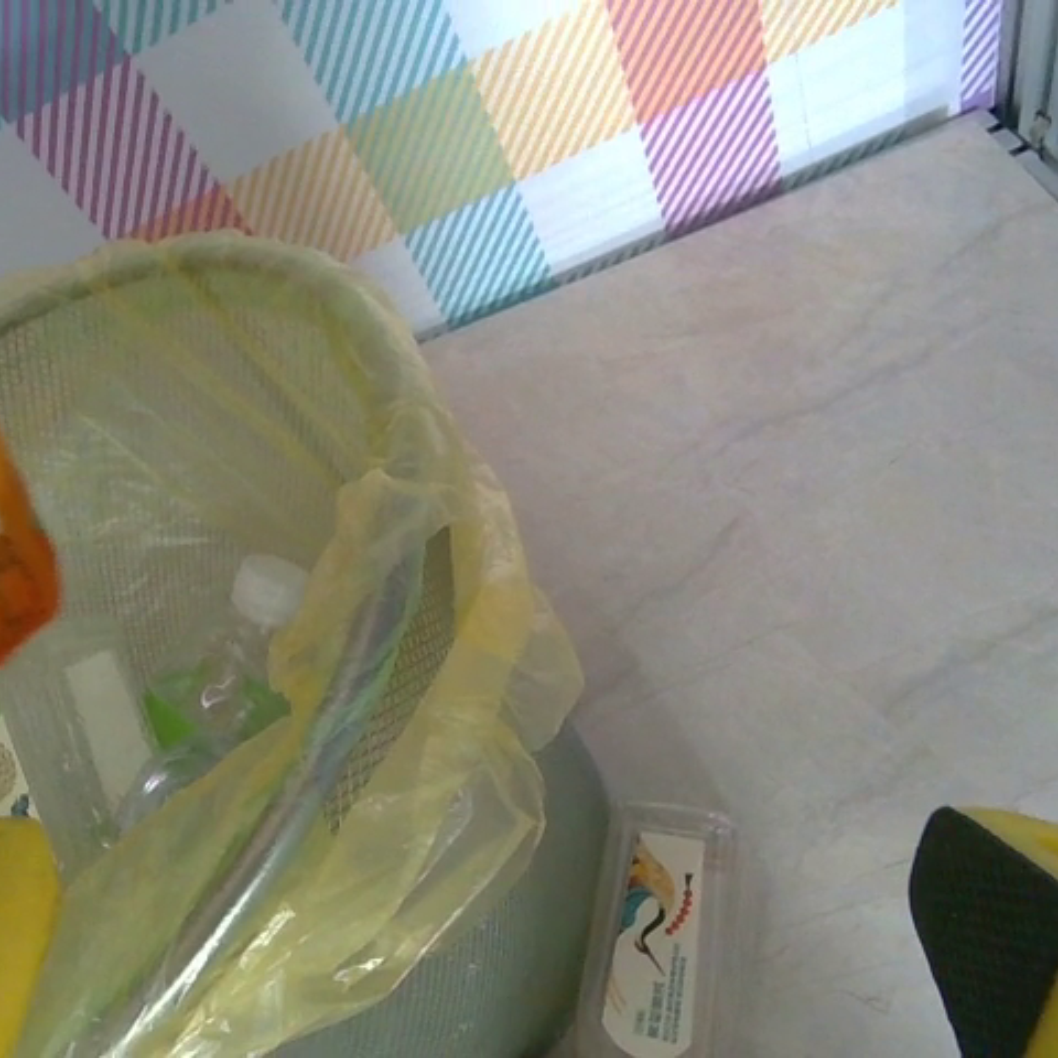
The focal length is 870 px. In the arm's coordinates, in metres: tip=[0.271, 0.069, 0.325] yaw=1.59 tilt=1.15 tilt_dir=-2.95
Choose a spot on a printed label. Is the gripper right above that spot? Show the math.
Printed label: pixel (668, 937)
Where the gripper would land: below the picture
Offset right in the picture ≈ -0.024 m
Offset up in the picture ≈ 0.046 m
Picture right, in the arm's axes = (cos(yaw), sin(yaw)) = (cos(1.59), sin(1.59)) = (-0.019, 1.000)
Picture up, in the arm's axes = (-sin(yaw), cos(yaw)) = (-1.000, -0.019)
Move = offset right × picture right + offset up × picture up = -0.024 × (-0.019, 1.000) + 0.046 × (-1.000, -0.019) = (-0.046, -0.025) m
Goal = tip + move = (0.271, 0.069) + (-0.046, -0.025) = (0.225, 0.044) m
Length of the move = √((-0.046)² + (-0.025)²) = 0.052 m
Lined up (within 0.02 m)? 0.052 ≥ 0.02, so no
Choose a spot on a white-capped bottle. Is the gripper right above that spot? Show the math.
White-capped bottle: pixel (265, 587)
Where the gripper would land: below the picture
Offset right in the picture ≈ -0.156 m
Offset up in the picture ≈ 0.174 m
Picture right, in the arm's axes = (cos(yaw), sin(yaw)) = (cos(1.59), sin(1.59)) = (-0.019, 1.000)
Picture up, in the arm's axes = (-sin(yaw), cos(yaw)) = (-1.000, -0.019)
Move = offset right × picture right + offset up × picture up = -0.156 × (-0.019, 1.000) + 0.174 × (-1.000, -0.019) = (-0.171, -0.159) m
Goal = tip + move = (0.271, 0.069) + (-0.171, -0.159) = (0.100, -0.090) m
Length of the move = √((-0.171)² + (-0.159)²) = 0.233 m
Lined up (within 0.02 m)? 0.233 ≥ 0.02, so no
